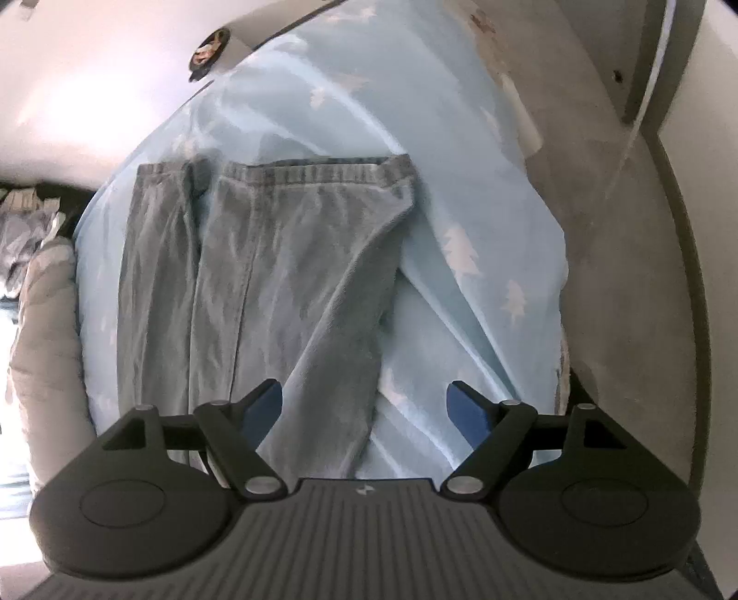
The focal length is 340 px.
How far off is pixel (112, 104) from whoever took this picture (metres)? Reply in plain English. -> Measured from the camera, pixel (112, 104) is 1.126 m away.
I want to know how far pixel (428, 414) is from the camera. Give it in metres. Reply in plain English. -> The estimated depth of pixel (428, 414) from the camera is 0.219 m.
Where along the depth axis is pixel (653, 340), counting from the camera (metres)? Reply in plain English. -> From the viewpoint of this photo, pixel (653, 340) is 0.584 m away.
Checking: how far is pixel (407, 59) from my camera right now (metres)? Reply in plain English. -> Pixel (407, 59) is at a depth of 0.243 m.
Pixel (169, 141) further away than pixel (513, 320)? -> yes
From the camera, how far is pixel (185, 57) (metres)? Reply in plain English. -> The distance from the camera to pixel (185, 57) is 1.032 m.
Taking depth into account, what's the distance between pixel (185, 57) and pixel (407, 59) (metres)? Reply in plain English. -> A string stretched from pixel (185, 57) to pixel (407, 59) would measure 1.383 m.
